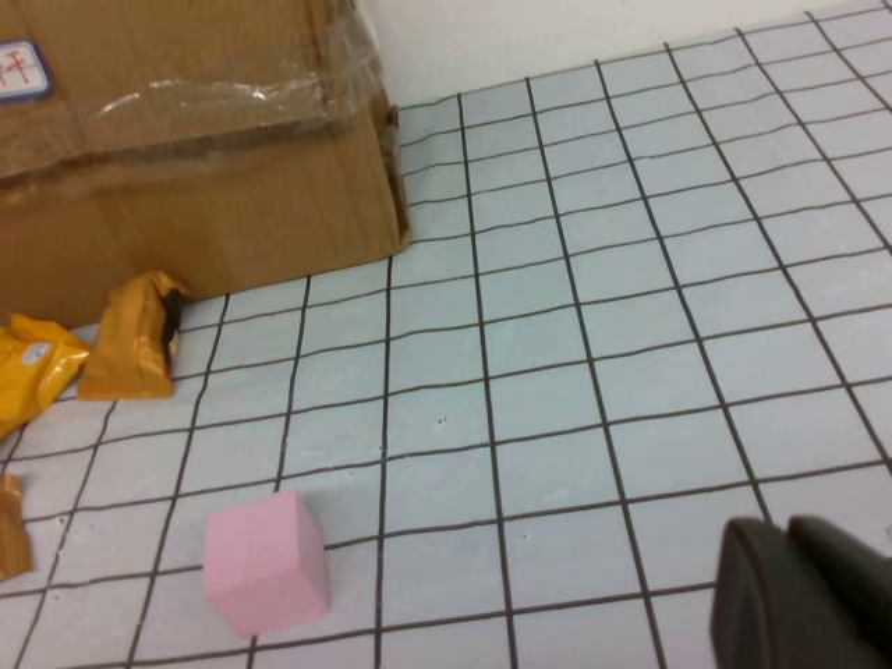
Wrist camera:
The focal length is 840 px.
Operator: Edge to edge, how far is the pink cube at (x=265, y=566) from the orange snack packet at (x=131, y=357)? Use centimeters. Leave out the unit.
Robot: 12.3
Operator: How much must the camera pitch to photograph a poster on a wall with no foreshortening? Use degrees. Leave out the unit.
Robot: 42
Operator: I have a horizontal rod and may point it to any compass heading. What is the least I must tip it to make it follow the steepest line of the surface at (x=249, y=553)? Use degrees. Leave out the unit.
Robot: 0
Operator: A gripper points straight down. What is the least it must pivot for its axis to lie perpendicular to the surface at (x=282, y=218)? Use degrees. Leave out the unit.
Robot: 79
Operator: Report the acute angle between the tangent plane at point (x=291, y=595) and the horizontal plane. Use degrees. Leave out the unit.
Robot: 88
